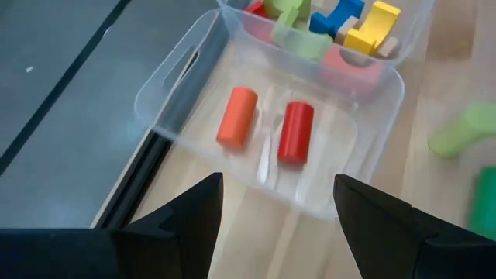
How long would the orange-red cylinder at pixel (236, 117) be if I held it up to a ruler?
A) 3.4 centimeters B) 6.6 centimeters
B) 6.6 centimeters
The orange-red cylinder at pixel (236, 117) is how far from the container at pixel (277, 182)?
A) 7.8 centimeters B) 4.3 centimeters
A) 7.8 centimeters
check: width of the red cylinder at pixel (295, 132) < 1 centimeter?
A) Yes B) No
B) No
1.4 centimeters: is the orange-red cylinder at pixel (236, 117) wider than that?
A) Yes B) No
A) Yes
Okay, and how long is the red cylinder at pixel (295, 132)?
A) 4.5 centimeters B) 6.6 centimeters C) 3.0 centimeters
B) 6.6 centimeters
